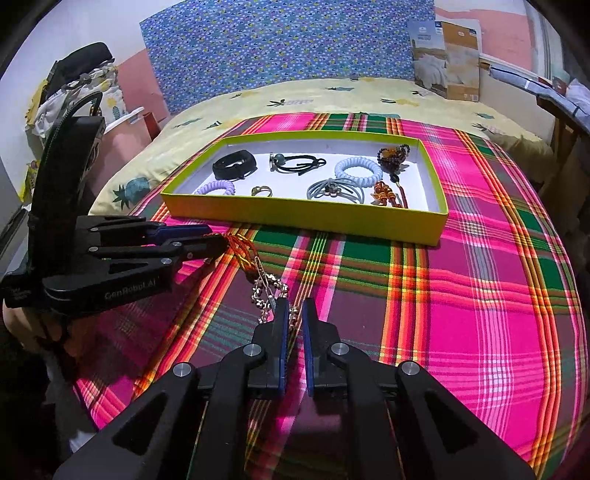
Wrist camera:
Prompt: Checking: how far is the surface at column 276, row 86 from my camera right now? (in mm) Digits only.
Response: 1111

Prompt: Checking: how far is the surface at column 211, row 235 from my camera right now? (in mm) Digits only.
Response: 175

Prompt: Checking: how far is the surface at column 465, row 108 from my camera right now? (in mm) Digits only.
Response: 757

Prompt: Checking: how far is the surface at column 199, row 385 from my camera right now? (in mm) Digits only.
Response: 63

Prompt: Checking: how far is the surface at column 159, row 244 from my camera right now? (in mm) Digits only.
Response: 163

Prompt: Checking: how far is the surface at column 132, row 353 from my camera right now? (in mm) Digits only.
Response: 129

